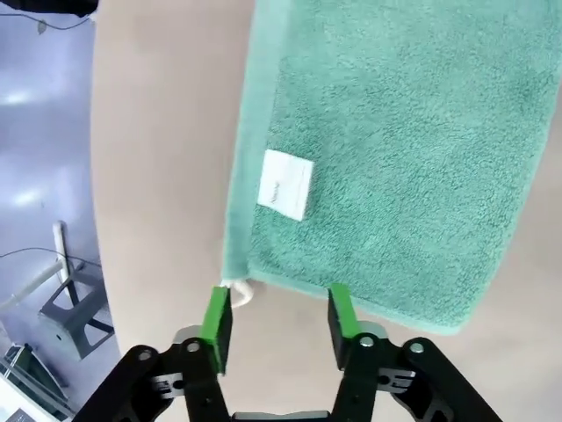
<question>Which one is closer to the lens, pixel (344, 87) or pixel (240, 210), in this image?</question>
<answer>pixel (344, 87)</answer>
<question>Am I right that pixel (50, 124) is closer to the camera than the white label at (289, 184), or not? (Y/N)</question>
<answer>N</answer>
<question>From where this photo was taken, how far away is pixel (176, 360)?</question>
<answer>3.8 inches</answer>
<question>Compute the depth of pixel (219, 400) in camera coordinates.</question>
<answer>3.0 inches</answer>
